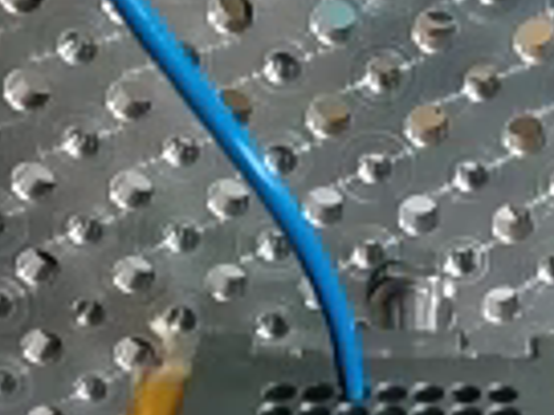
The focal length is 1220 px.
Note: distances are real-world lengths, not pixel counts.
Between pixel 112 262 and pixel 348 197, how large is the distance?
0.176 feet

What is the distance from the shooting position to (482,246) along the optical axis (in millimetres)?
260

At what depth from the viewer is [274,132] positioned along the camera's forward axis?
0.254 meters

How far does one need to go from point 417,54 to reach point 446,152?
22 mm

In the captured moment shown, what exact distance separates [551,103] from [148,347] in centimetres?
10.6

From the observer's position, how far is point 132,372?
0.283 m

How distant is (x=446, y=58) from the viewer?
243 millimetres

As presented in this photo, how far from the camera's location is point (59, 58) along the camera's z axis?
0.253 m

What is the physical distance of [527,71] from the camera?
0.242 meters

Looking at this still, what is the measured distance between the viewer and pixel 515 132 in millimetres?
249

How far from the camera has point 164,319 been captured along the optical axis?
0.277 m

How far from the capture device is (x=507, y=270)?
0.857 feet

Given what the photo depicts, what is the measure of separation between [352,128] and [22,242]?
7.6 centimetres

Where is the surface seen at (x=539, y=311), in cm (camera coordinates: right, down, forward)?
(5.8, 2.3, 26.5)

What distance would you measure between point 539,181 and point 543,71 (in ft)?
0.079

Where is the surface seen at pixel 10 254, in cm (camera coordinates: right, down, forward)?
(-5.7, 1.0, 27.3)

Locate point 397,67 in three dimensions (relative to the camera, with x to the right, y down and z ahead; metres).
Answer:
(0.024, -0.028, 0.247)

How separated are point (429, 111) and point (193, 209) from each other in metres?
0.054
